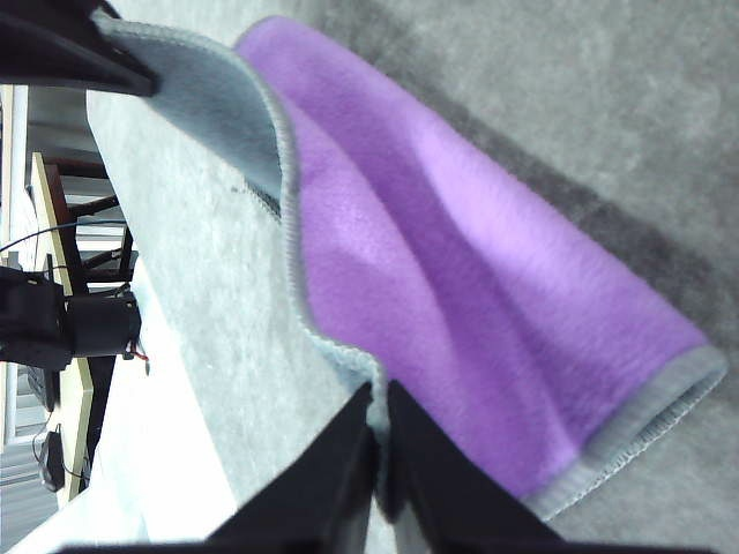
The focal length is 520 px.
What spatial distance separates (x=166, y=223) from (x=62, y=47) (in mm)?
318

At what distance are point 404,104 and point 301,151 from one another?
0.048 meters

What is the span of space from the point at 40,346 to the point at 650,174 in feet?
1.751

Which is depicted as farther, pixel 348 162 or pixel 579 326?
pixel 348 162

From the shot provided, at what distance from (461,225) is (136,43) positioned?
12.0 centimetres

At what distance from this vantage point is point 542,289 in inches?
5.74

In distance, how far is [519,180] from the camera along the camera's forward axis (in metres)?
0.171

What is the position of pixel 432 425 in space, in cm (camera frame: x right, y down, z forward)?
(1.0, 2.9, 10.1)

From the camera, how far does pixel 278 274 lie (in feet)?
0.996

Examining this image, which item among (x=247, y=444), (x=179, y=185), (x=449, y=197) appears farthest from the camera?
(x=179, y=185)

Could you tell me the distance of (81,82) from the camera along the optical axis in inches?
6.74

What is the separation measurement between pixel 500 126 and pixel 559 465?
0.355ft

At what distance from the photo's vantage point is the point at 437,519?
7.1cm

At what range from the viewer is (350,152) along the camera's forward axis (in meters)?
0.198

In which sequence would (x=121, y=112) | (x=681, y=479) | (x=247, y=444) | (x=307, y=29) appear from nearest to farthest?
(x=681, y=479), (x=307, y=29), (x=247, y=444), (x=121, y=112)

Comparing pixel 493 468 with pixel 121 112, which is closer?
pixel 493 468

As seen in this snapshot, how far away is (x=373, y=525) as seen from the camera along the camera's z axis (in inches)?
9.27

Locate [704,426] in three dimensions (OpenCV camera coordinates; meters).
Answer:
(0.080, 0.037, 0.129)

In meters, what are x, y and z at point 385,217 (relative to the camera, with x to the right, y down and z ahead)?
(0.002, -0.019, 0.167)

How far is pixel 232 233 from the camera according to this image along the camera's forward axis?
1.162ft

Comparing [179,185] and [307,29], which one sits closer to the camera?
[307,29]

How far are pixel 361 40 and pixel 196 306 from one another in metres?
0.256

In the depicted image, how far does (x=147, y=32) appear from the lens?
166mm
